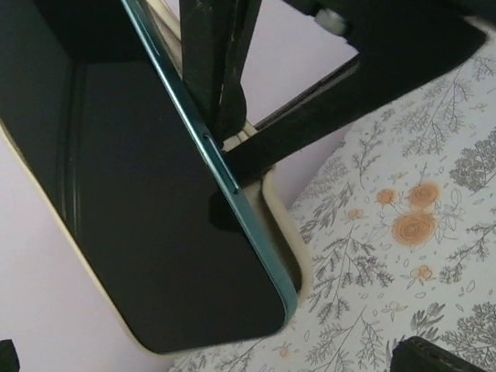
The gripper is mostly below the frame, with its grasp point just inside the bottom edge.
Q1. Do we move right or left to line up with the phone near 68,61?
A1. left

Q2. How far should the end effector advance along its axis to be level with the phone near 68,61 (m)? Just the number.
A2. 0.053

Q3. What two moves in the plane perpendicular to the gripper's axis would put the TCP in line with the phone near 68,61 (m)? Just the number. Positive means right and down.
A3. -0.040, -0.064

